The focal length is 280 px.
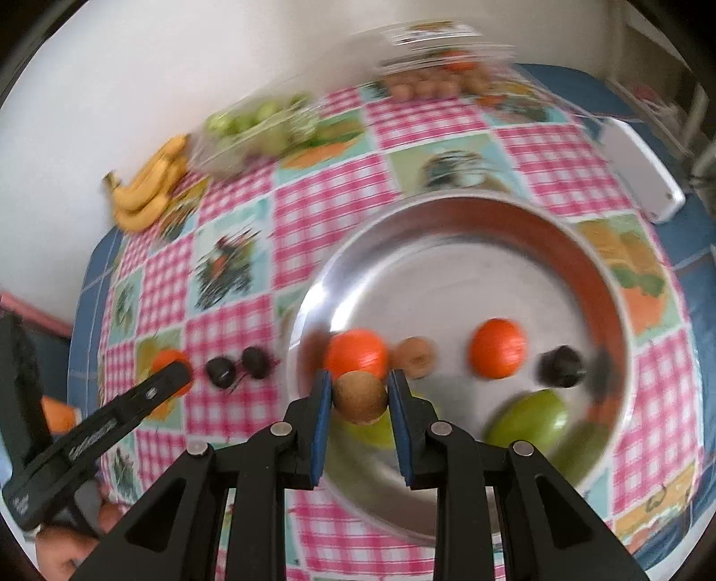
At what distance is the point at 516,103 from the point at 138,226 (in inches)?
24.38

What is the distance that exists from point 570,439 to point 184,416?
34.0 cm

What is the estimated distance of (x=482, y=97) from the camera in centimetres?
24.6

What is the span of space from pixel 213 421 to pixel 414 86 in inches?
17.42

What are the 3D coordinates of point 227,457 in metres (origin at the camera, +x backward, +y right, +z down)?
(-0.067, -0.039, 0.045)

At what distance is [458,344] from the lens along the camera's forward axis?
0.587ft

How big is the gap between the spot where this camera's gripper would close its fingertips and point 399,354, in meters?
0.05

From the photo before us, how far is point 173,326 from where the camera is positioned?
271 millimetres

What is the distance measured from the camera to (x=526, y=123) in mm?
212

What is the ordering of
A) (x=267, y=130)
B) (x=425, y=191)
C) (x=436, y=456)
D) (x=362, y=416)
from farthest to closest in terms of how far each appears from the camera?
1. (x=267, y=130)
2. (x=425, y=191)
3. (x=362, y=416)
4. (x=436, y=456)

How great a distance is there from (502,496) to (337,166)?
0.30 metres

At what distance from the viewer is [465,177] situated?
0.708ft

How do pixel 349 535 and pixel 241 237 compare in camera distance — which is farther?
pixel 241 237

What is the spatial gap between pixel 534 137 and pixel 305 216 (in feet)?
0.86

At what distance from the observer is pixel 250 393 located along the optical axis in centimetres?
21.5

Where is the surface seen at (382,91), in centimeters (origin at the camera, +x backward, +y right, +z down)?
(-30.0, 3.7, -30.6)

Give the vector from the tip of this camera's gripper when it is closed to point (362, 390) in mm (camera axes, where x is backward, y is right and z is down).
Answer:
(18, 1, -2)

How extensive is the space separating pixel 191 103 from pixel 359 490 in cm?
54.7

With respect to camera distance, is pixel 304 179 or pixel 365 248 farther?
pixel 304 179

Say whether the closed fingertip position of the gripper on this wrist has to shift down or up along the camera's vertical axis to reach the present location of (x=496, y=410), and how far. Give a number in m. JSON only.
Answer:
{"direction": "down", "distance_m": 0.032}

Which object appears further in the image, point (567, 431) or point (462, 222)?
point (462, 222)

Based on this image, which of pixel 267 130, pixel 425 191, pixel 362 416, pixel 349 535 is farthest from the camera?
pixel 267 130

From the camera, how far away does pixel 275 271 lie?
24.4cm

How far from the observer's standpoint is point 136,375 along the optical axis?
0.900ft

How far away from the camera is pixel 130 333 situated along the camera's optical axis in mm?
304

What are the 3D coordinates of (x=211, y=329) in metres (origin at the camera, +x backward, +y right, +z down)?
(-0.250, -0.147, 0.022)

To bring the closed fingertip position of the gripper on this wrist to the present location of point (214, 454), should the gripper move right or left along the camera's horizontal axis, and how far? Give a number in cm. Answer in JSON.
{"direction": "left", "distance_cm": 4.3}
